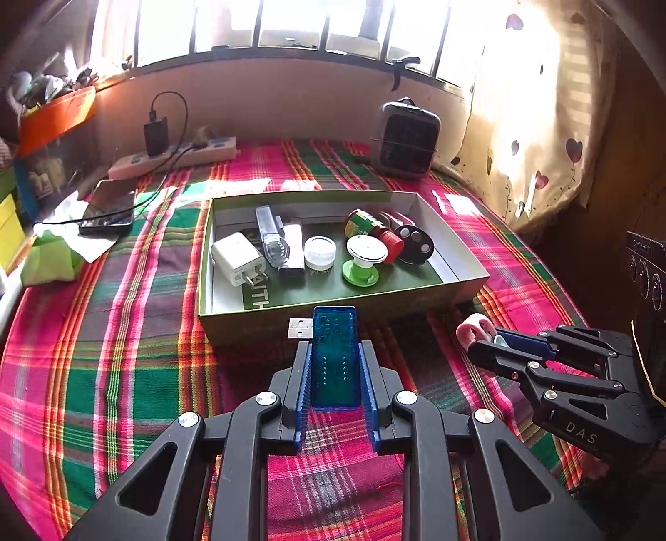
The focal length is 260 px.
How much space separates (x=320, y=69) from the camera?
402mm

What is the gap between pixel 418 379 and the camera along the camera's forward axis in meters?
0.169

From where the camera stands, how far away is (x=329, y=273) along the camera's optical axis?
0.747ft

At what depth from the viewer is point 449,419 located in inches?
2.73

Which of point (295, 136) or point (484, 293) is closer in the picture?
point (484, 293)

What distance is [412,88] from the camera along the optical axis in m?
0.458

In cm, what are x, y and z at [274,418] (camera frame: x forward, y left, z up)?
(7.4, 1.9, -4.4)

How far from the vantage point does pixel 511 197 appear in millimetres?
489

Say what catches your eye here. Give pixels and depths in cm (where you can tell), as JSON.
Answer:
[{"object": "cream curtain", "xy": [537, 125]}, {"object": "blue USB stick", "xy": [335, 353], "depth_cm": 11.8}, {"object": "barred window", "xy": [290, 26]}, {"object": "box", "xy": [249, 325], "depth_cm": 15.4}, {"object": "plaid cloth", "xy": [125, 333], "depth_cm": 15.2}]

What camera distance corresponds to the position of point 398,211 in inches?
12.22

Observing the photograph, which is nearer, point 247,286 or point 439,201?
point 247,286

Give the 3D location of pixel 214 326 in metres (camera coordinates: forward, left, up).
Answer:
(0.146, 0.074, -0.027)

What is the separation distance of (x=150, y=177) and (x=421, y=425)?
481 mm

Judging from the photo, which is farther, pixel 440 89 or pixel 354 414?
pixel 440 89

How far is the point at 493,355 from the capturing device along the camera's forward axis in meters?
0.136

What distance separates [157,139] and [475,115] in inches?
27.88

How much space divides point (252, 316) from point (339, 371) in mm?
66

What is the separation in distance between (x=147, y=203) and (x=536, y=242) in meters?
0.893
